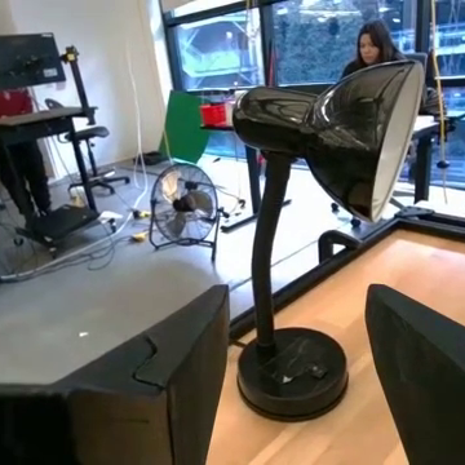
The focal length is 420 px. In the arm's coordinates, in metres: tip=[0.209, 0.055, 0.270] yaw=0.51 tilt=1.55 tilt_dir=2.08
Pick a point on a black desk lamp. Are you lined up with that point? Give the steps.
Black desk lamp: at (342, 128)
Spot straight below the gripper: below the image
Offset right in the image ≈ 0.062 m
Offset up in the image ≈ 0.242 m
Image right, in the arm's axes = (cos(yaw), sin(yaw)) = (cos(0.51), sin(0.51)) = (0.873, 0.488)
Image up, in the arm's axes = (-sin(yaw), cos(yaw)) = (-0.488, 0.873)
Move = offset right * image right + offset up * image up = 0.062 * (0.873, 0.488) + 0.242 * (-0.488, 0.873) = (-0.064, 0.242) m
New position = tip + move = (0.209, 0.055) + (-0.064, 0.242) = (0.145, 0.297) m
Distance to move = sqrt((-0.064)^2 + 0.242^2) = 0.250 m
Lined up (within 0.02 m)? 0.250 >= 0.02, so no
